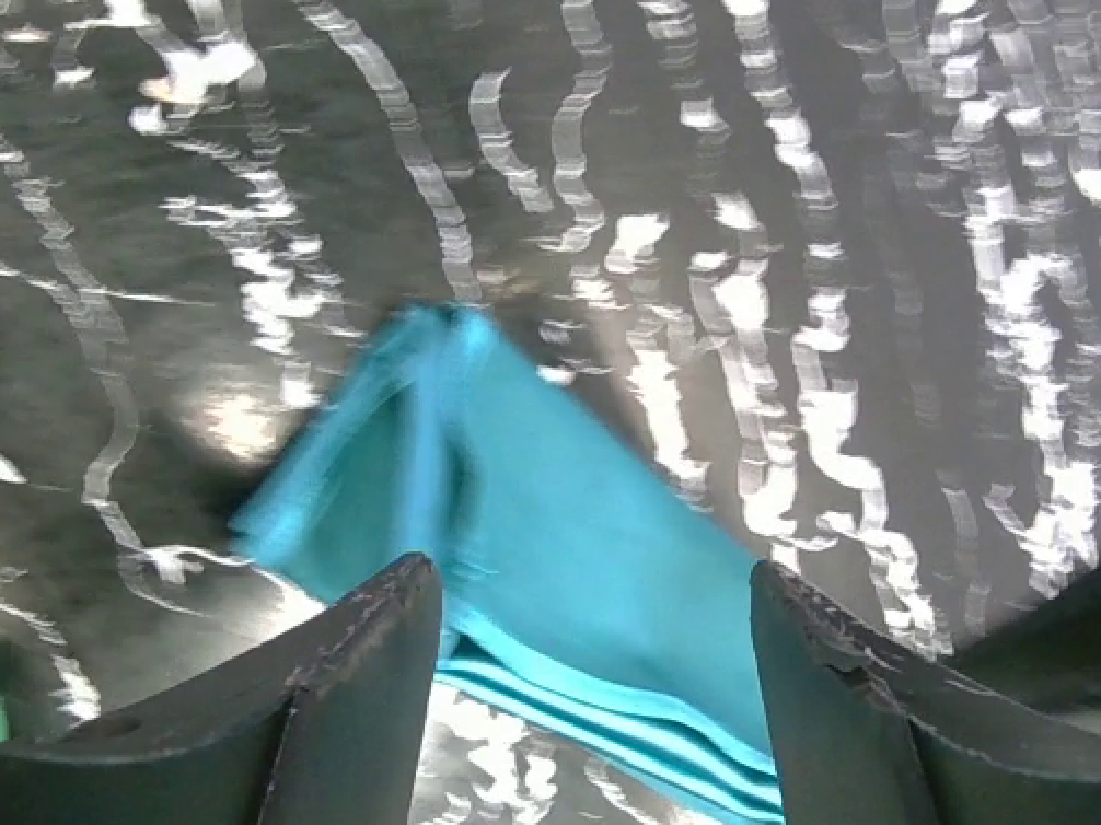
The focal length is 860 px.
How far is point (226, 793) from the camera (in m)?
0.064
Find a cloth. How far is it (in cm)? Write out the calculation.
Location: (596, 596)
Opposite edges: (500, 705), (648, 470)
Size in the image = √((648 − 500)² + (705 − 470)²) = 278 px
True size ≈ 8.5 cm
Distance from the camera = focal length × true size ÷ size in the image = 860 × 8.5 ÷ 278 = 26.3 cm
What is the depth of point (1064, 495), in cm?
42.7
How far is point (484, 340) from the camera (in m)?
0.229
